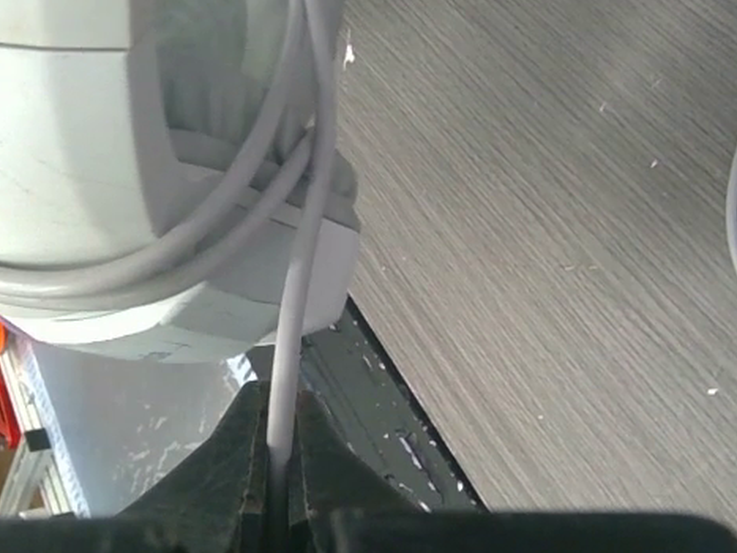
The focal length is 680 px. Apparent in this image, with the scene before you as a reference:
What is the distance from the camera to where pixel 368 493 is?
86 mm

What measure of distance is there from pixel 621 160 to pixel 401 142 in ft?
0.42

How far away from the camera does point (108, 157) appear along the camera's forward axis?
109mm

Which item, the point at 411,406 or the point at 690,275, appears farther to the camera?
the point at 411,406

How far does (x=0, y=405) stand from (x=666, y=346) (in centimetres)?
315.1

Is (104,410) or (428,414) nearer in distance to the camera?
(428,414)

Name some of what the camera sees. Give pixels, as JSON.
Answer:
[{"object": "white cable", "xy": [280, 436]}]

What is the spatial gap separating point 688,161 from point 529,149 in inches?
2.86

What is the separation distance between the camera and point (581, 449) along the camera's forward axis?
12.78 inches

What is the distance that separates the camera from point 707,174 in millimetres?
286

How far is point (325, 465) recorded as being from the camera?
0.10m

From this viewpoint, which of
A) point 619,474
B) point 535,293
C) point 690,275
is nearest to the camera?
point 690,275

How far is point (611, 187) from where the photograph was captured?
31.3 cm

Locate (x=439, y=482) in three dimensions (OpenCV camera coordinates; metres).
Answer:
(0.039, 0.115, 0.380)

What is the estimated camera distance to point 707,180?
0.940 ft

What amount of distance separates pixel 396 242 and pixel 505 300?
79mm

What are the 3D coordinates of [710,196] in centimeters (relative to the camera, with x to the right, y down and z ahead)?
(13.4, -3.1, 28.6)

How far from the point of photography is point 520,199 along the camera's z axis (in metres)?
0.34
